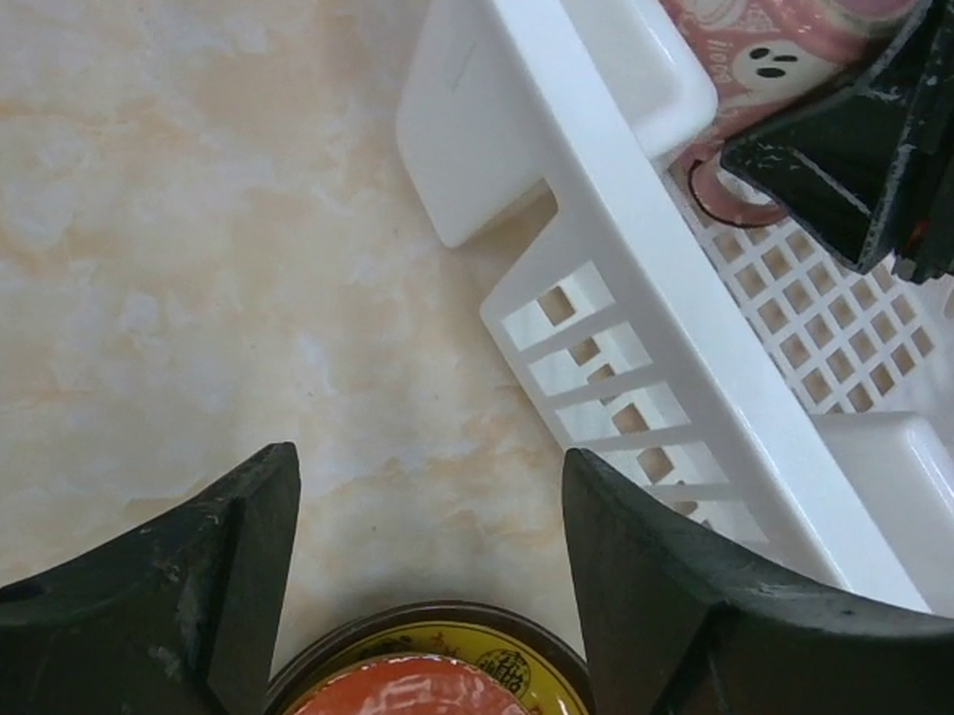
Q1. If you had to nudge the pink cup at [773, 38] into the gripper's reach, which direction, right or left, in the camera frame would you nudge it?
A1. left

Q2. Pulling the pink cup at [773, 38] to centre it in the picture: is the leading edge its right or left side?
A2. left

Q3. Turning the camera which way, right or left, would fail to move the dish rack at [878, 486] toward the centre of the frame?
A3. left

